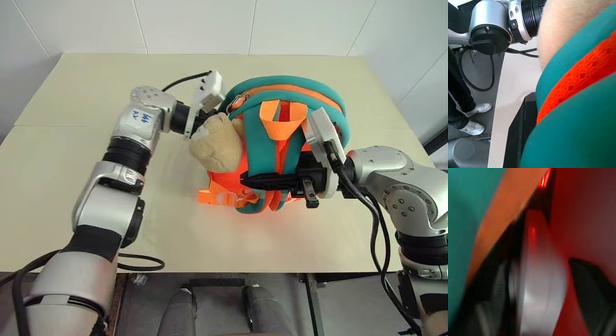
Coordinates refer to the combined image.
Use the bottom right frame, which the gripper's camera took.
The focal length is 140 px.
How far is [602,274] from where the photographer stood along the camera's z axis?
7.4 cm

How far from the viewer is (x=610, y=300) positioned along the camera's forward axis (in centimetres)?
6.2

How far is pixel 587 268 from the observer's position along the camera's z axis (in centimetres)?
7.9

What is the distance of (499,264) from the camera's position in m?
0.08

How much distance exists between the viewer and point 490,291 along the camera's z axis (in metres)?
0.06

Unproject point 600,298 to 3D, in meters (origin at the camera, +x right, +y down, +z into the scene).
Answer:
(0.033, 0.022, 0.066)

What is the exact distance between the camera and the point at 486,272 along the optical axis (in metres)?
0.07

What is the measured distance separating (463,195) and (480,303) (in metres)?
0.04

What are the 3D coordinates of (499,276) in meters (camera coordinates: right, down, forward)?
(-0.018, 0.014, 0.075)

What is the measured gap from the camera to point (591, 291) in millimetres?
73

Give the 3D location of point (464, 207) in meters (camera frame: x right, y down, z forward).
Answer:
(-0.024, -0.016, 0.048)

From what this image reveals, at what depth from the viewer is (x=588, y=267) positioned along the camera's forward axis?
7.9 centimetres

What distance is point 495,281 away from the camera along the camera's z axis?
0.220 feet
